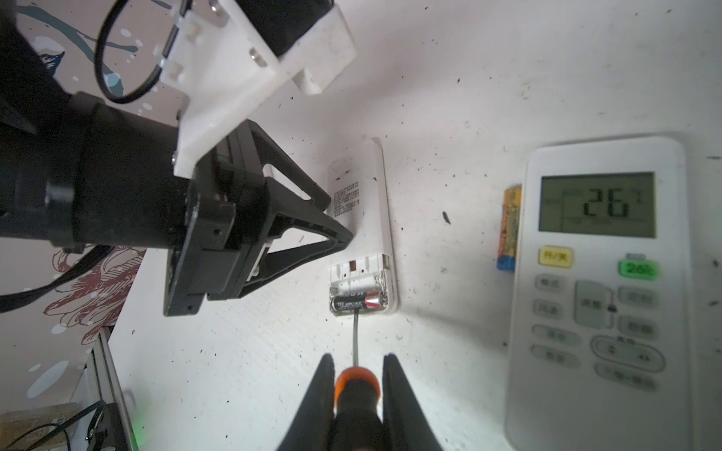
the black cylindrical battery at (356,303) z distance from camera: 172 millimeters.
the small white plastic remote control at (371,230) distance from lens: 176 millimeters.
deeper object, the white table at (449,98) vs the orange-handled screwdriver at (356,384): The white table.
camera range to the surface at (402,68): 227 millimeters.
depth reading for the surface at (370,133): 227 millimeters.
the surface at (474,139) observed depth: 169 millimeters.
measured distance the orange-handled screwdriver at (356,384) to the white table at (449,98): 186 millimeters.
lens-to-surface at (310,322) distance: 205 millimeters.
